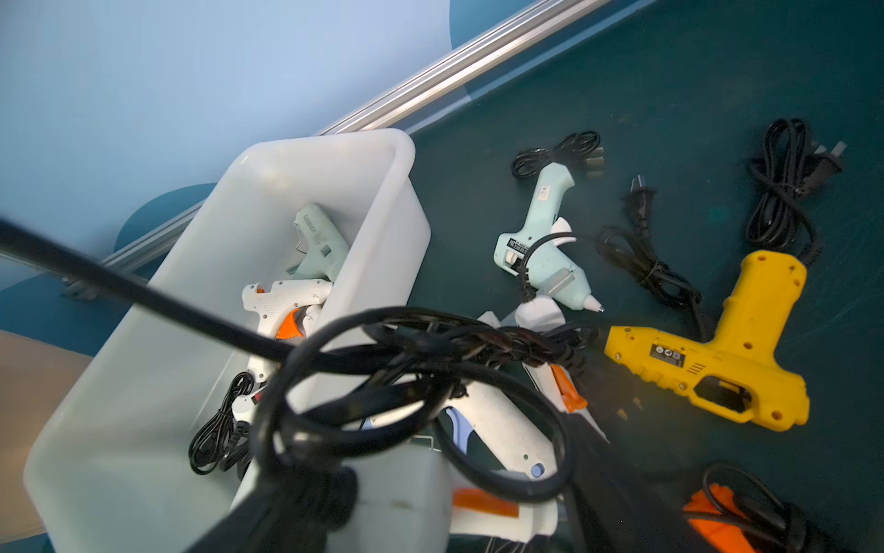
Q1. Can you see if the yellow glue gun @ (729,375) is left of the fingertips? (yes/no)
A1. No

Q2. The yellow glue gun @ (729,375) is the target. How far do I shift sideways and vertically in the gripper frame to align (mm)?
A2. 189 mm right, 67 mm down.

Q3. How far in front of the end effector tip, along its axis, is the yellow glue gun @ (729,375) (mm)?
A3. 91 mm.

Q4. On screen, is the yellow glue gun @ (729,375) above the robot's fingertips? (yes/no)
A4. Yes.

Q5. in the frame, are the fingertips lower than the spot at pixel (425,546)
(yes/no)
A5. No.

